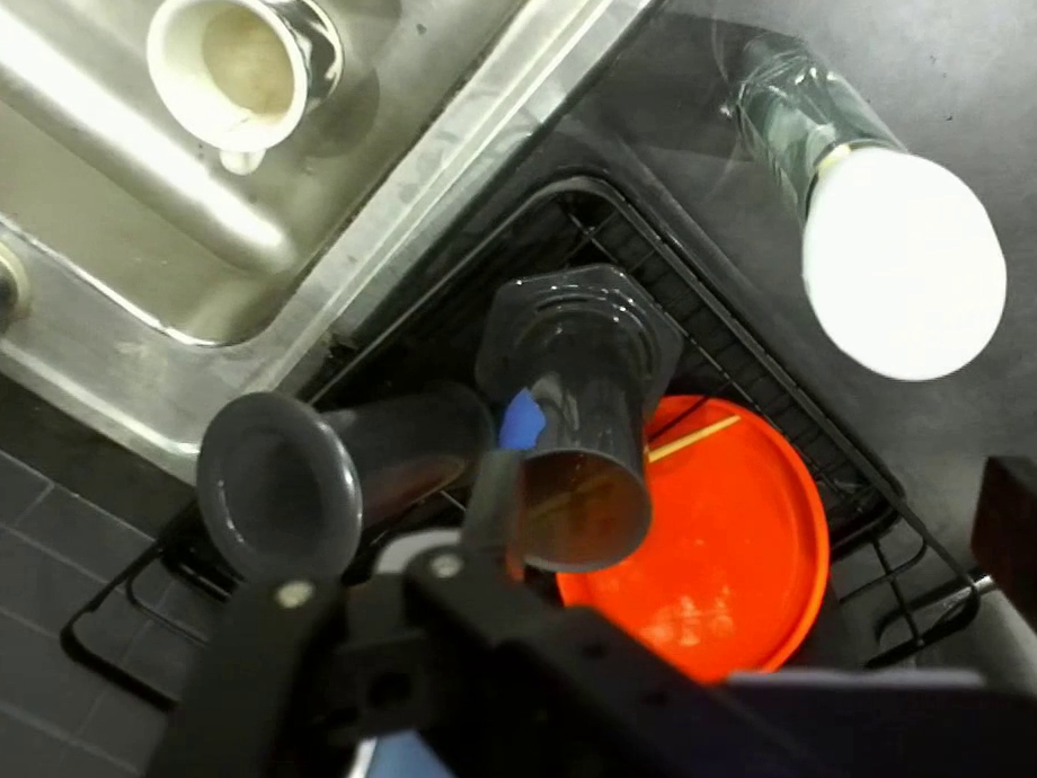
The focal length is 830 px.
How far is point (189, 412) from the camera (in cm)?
50.6
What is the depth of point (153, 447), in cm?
51.9
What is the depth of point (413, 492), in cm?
37.8
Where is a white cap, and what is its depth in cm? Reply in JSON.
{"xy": [903, 265], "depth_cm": 22.1}
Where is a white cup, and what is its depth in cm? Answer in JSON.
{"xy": [242, 47], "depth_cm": 48.7}
